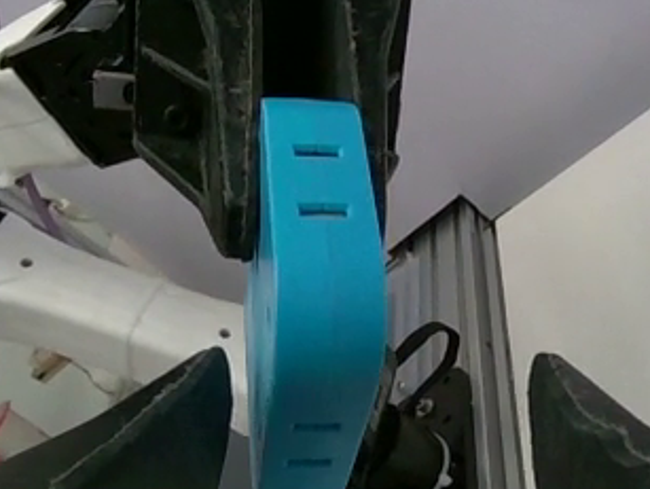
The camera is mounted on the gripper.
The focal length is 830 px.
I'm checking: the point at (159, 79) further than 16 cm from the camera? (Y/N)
Y
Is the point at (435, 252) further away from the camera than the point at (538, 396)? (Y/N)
Y
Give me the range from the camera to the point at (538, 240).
66.0 cm
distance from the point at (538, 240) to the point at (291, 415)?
56.3 cm
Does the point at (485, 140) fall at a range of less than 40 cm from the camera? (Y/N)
N
